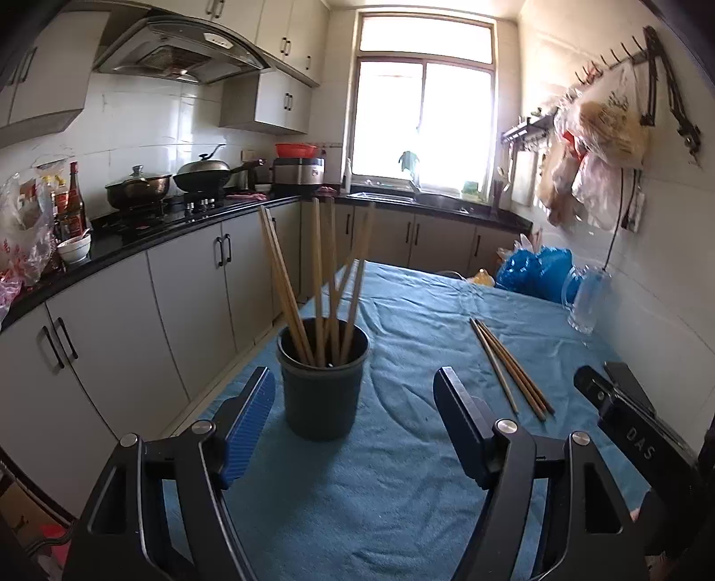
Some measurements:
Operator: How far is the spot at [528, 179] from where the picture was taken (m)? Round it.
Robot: That's 1.33m.
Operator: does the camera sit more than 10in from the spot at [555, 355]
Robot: Yes.
